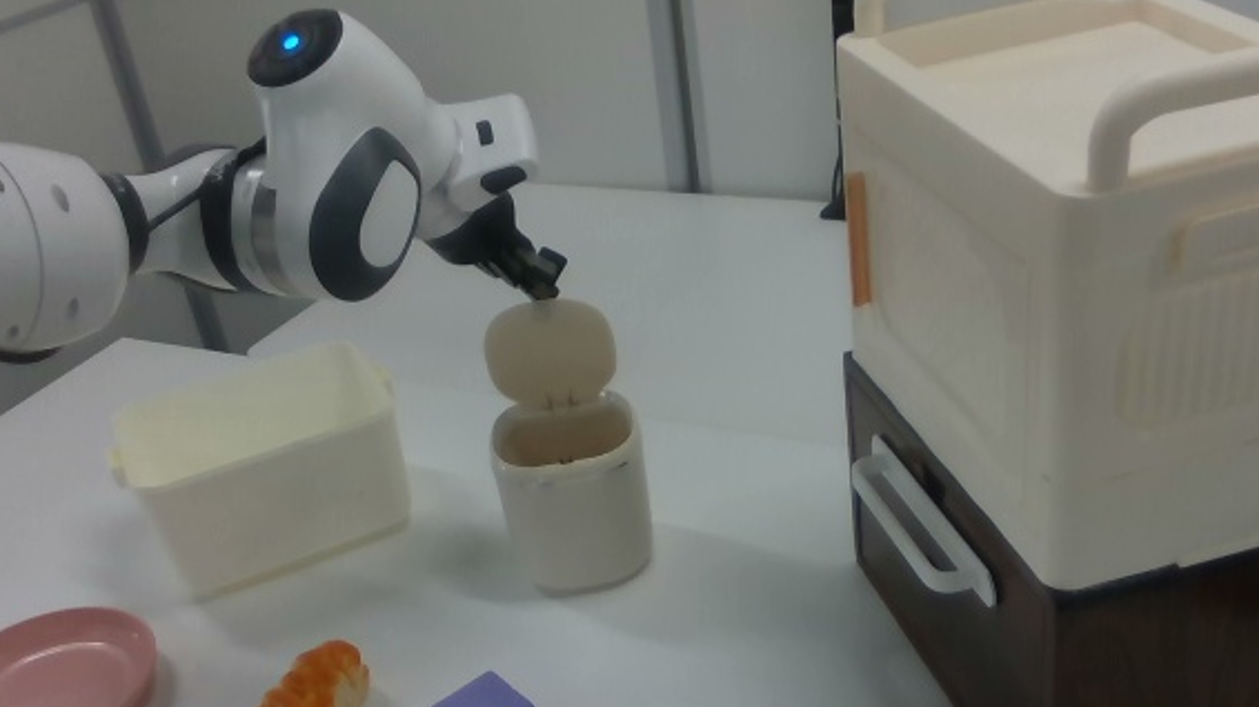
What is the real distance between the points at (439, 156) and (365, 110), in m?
0.08
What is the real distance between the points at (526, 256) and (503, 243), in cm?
2.6
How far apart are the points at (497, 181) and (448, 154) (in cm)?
4.2
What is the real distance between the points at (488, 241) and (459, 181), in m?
0.08
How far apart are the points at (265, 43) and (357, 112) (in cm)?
8.0
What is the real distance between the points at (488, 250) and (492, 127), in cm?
10.1
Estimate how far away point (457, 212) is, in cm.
98.2
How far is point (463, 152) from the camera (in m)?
0.96
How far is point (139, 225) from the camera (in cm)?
86.0
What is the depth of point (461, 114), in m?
0.98
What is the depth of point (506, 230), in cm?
103.8
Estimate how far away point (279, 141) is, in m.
0.86
